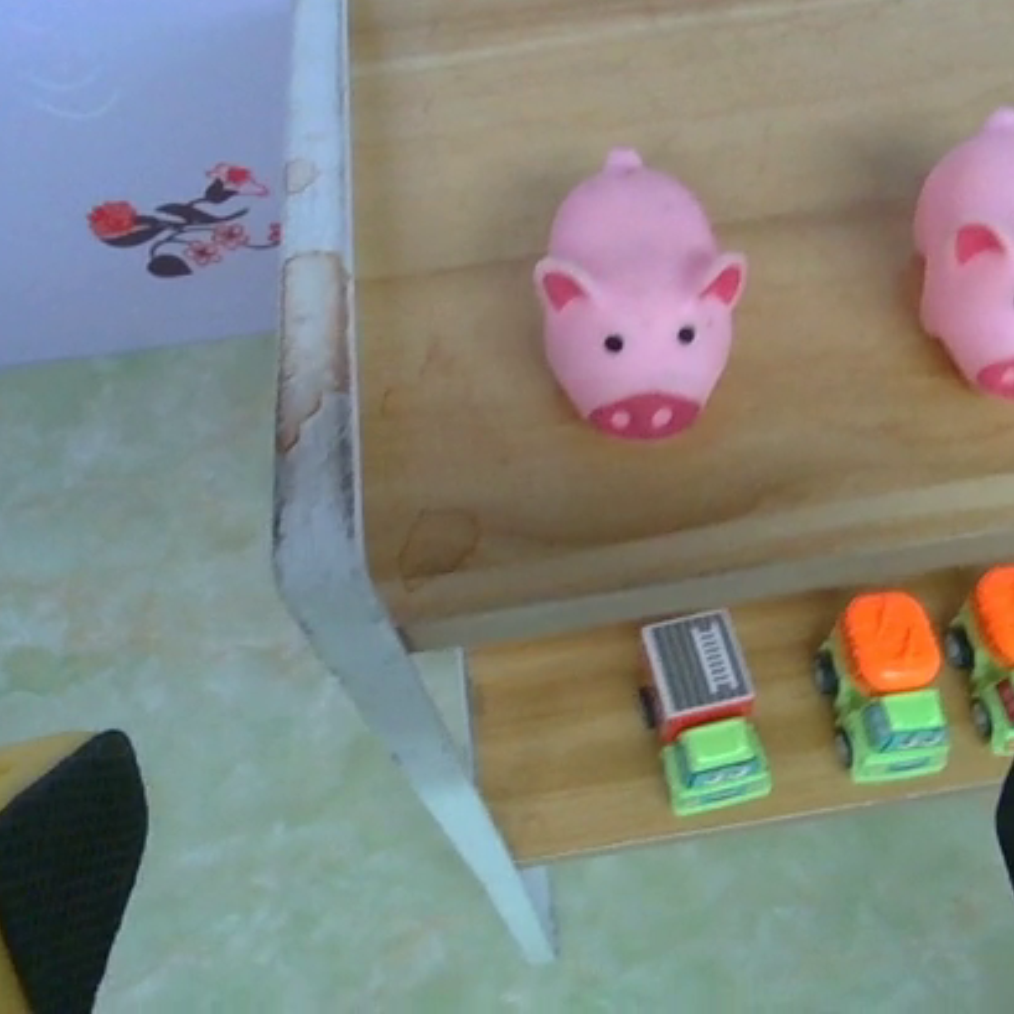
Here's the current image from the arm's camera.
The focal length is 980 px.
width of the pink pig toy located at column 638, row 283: 3.3 centimeters.
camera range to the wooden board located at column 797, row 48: 22.6 centimeters.
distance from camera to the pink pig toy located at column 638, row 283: 15.0 centimeters.
